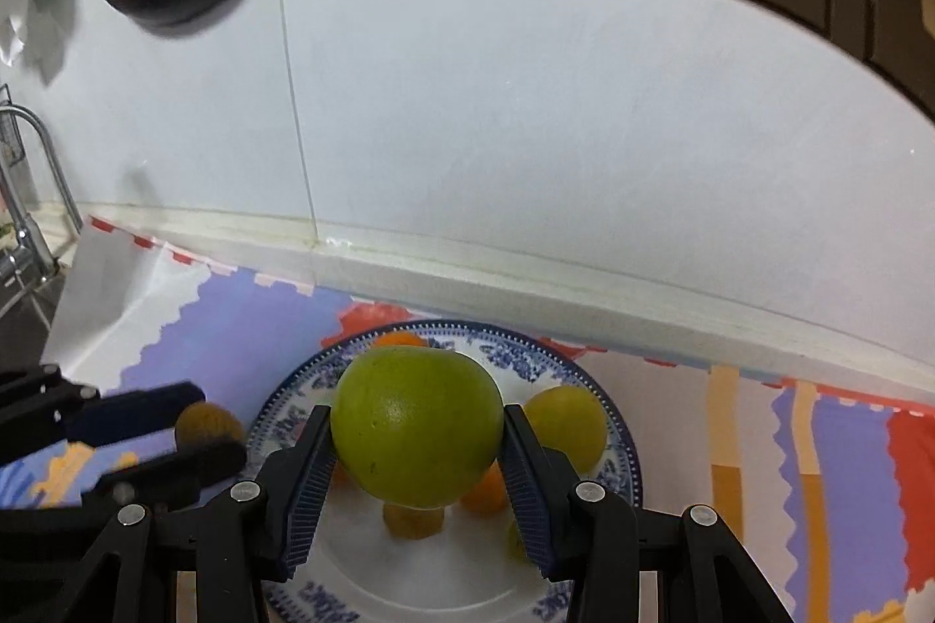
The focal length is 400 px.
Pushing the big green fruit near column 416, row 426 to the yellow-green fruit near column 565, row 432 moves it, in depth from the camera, farther
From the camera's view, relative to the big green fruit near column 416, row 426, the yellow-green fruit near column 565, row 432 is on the right.
